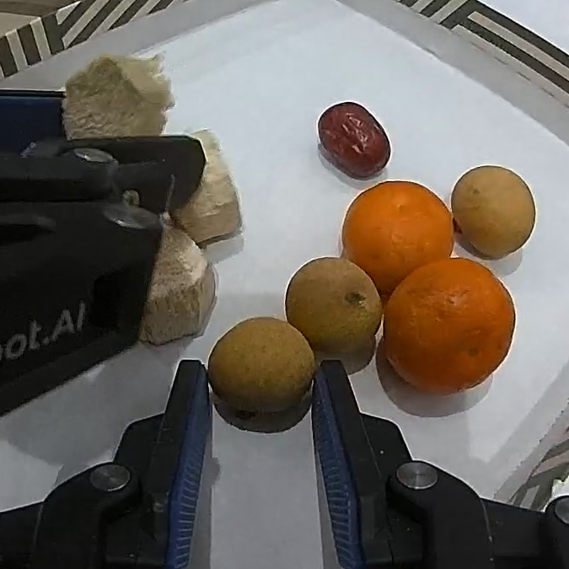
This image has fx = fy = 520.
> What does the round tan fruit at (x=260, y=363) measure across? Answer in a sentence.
The real width of the round tan fruit at (x=260, y=363) is roughly 2.5cm.
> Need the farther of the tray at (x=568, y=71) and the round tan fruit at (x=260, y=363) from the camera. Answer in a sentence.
Of the tray at (x=568, y=71) and the round tan fruit at (x=260, y=363), the more distant from the viewpoint is the tray.
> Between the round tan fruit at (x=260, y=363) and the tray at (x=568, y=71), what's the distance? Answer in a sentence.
The real-world distance between the round tan fruit at (x=260, y=363) and the tray at (x=568, y=71) is approximately 16.9cm.
